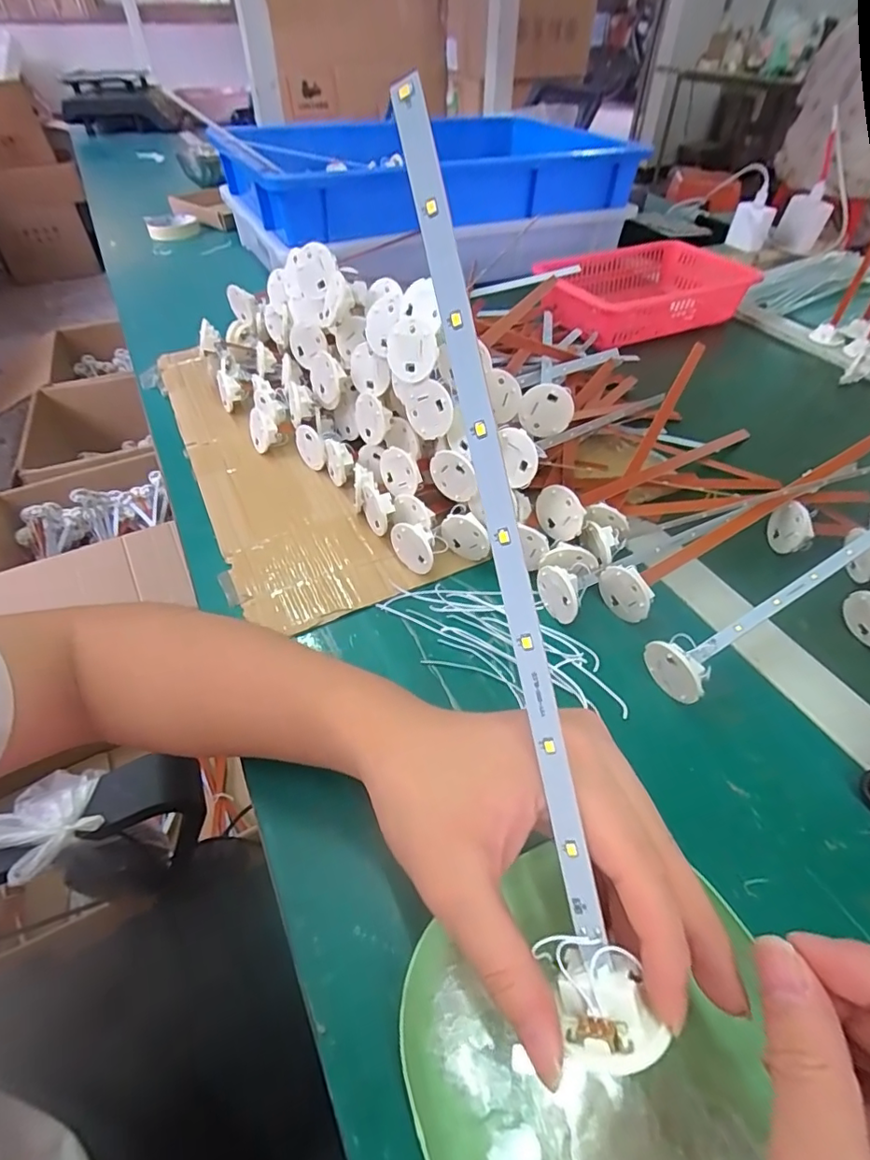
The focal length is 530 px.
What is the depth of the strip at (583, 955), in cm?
16.3
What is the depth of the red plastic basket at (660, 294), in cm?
68.9
